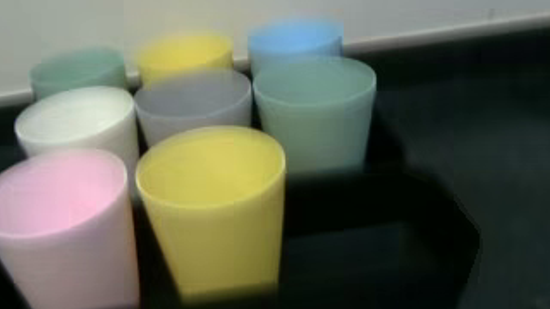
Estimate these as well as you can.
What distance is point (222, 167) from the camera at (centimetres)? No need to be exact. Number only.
30
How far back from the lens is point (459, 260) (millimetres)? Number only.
283
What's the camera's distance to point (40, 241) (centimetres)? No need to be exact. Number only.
24
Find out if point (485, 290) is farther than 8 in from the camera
yes
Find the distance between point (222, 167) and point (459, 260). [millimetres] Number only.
129
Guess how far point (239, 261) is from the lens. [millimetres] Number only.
267
